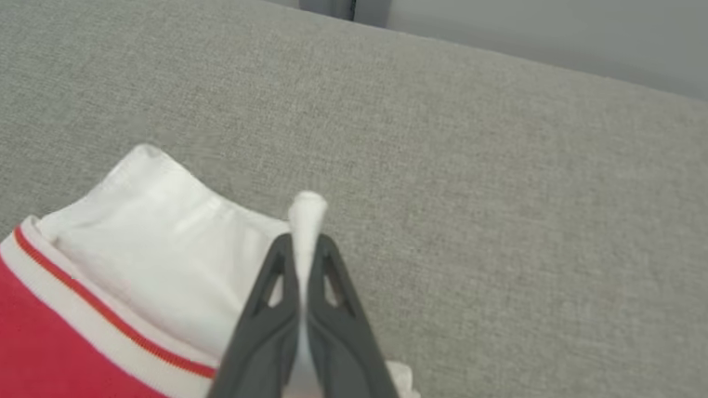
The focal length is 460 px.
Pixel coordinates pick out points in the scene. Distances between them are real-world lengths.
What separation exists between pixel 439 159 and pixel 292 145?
2.52 inches

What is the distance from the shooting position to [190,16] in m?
0.241

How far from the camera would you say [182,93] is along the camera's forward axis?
20.7cm

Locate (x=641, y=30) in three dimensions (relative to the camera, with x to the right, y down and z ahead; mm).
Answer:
(280, -165, 474)

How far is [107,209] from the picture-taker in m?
0.157

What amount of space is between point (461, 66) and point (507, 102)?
0.031 metres

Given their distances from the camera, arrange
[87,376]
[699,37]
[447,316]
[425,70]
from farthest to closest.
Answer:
[699,37] → [425,70] → [447,316] → [87,376]

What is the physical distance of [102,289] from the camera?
148 millimetres

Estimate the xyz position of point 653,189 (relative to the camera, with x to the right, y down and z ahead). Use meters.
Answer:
(0.129, -0.004, 0.207)

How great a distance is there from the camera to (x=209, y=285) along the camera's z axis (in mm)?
149

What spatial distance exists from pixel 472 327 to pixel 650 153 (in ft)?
0.410

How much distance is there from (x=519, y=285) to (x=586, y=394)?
43 millimetres

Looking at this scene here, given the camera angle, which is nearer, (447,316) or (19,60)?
(447,316)

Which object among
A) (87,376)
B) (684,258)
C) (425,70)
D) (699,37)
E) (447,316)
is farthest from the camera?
(699,37)

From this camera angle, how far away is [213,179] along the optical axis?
0.603 ft

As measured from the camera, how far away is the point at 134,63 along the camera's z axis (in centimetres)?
21.5

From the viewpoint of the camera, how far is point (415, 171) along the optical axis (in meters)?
0.197

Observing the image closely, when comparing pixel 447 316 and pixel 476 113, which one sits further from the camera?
pixel 476 113

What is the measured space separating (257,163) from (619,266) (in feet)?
0.493

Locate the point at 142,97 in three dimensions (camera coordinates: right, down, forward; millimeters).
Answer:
(-98, -48, 204)

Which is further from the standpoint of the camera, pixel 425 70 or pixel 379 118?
pixel 425 70

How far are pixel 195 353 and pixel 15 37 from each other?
197 mm

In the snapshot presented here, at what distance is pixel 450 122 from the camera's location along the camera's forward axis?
0.707 feet
